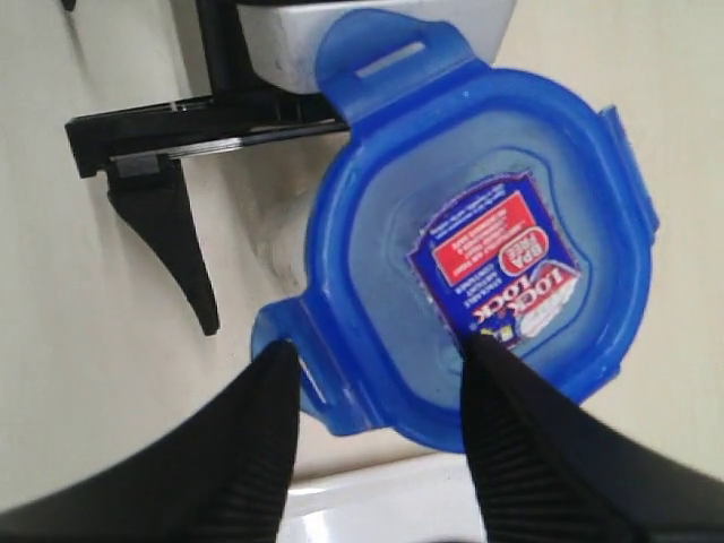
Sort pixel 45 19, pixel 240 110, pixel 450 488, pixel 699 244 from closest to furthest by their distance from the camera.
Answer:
pixel 240 110, pixel 45 19, pixel 450 488, pixel 699 244

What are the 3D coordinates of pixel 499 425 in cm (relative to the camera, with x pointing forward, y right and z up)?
(9.1, 2.3, -2.8)

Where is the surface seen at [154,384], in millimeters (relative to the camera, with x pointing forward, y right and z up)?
(275, -101, -65)

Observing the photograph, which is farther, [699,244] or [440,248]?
[699,244]

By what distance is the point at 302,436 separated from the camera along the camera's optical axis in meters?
0.296

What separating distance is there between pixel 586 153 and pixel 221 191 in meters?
0.196

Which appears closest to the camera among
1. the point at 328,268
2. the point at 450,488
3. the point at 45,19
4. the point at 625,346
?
the point at 328,268

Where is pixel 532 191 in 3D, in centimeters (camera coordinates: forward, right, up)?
(13.2, 4.1, 1.4)

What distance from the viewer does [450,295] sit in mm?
123

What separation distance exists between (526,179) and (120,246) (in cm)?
21.0

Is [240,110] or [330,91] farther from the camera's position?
[240,110]

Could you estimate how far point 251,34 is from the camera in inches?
5.66

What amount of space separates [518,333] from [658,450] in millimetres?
308

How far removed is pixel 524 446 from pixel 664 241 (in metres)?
0.346

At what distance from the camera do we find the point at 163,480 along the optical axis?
0.211ft

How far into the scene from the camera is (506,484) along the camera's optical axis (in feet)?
0.289

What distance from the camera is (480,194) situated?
128 millimetres

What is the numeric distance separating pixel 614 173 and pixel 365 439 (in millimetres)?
217

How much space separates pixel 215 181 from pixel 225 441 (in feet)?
0.744

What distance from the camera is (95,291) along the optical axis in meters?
0.268

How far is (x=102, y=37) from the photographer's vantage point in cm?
27.1

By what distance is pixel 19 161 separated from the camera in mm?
260

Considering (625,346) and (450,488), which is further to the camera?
(450,488)
